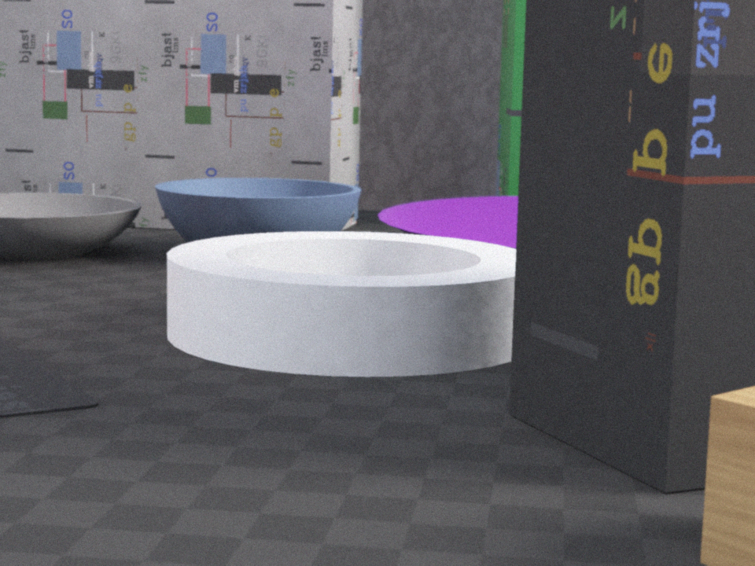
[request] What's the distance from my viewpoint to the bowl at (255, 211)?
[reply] 526 millimetres
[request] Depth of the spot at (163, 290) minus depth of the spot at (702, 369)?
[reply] 218 millimetres
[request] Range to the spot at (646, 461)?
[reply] 278 millimetres
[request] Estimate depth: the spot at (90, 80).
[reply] 646 millimetres
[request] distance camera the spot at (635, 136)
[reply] 277 millimetres
